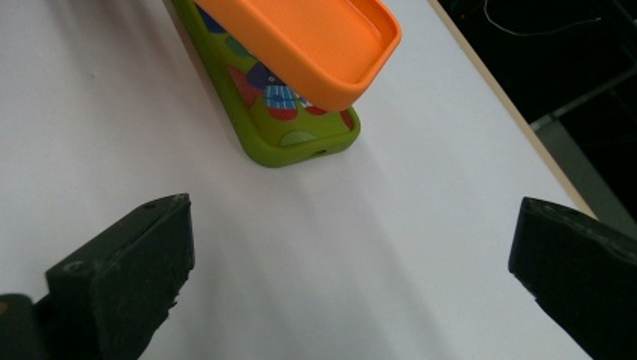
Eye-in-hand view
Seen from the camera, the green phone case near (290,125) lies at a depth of 171mm.
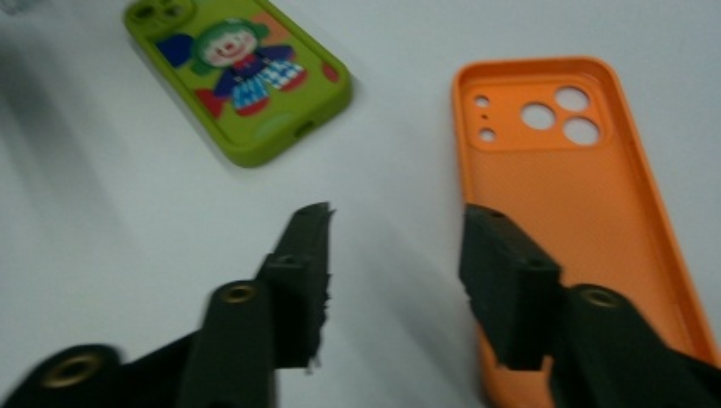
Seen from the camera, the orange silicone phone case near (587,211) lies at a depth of 153mm.
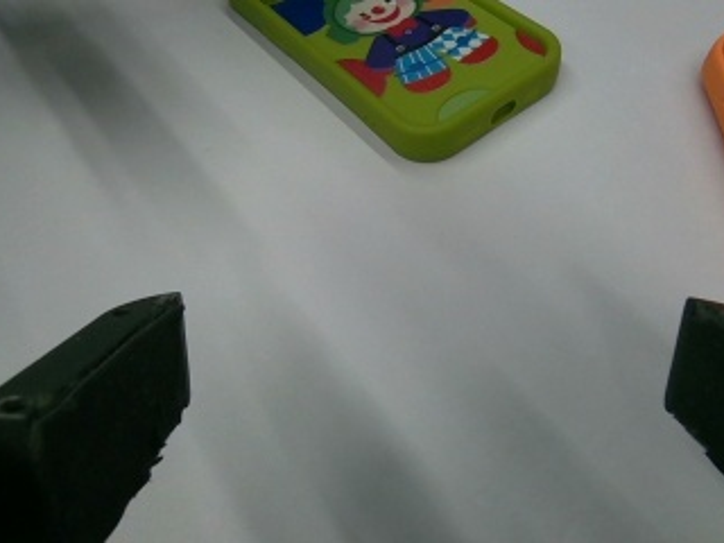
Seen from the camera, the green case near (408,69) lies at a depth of 182mm.
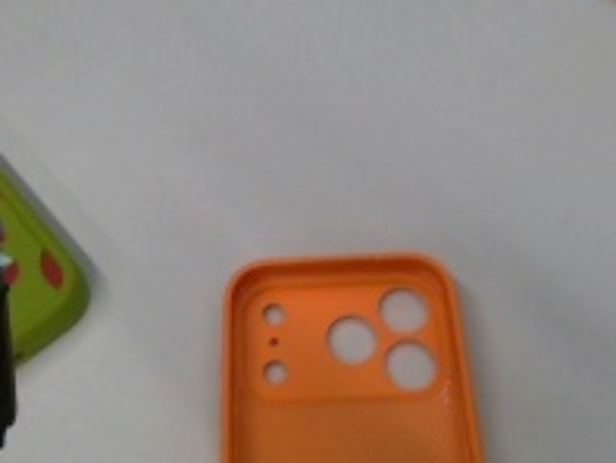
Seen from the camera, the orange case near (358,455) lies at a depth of 206mm.
